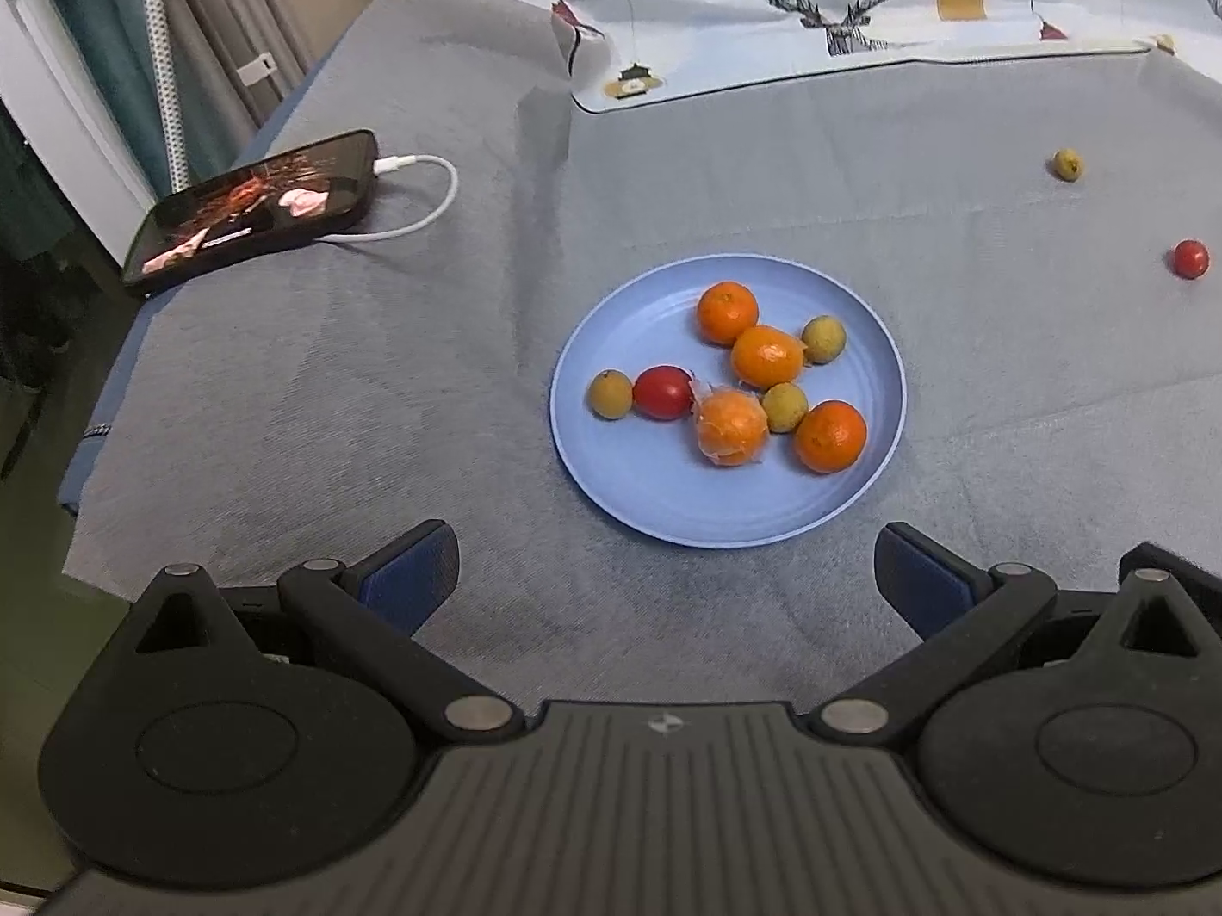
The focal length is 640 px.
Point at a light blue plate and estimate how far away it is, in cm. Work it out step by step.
Position in the image: (629, 486)
Opposite edges: (550, 401), (906, 401)
Span in pixels = 906 - 550 = 356 px
Real span ≈ 19.9 cm
Distance = focal length * real span / span in pixels = 640 * 19.9 / 356 = 35.8 cm
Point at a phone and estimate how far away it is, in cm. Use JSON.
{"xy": [251, 215], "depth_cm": 27.5}
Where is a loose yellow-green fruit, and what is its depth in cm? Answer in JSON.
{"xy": [1069, 165], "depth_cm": 44.4}
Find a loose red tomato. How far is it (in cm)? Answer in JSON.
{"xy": [1191, 260], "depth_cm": 36.7}
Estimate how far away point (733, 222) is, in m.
0.472
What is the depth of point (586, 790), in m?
0.049
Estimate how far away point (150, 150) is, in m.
0.642
